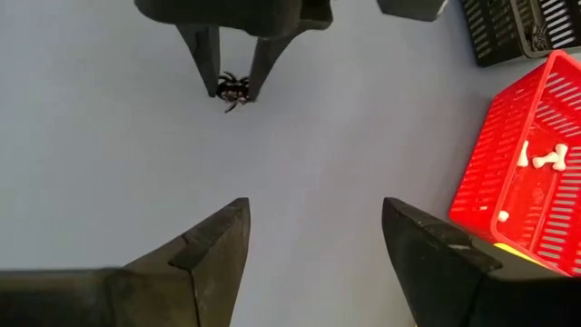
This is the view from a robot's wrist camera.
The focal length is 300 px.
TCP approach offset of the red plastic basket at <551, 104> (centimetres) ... 15.9
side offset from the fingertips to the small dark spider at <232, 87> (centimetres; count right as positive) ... -4.8
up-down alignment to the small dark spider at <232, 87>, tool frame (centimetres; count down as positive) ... -3.4
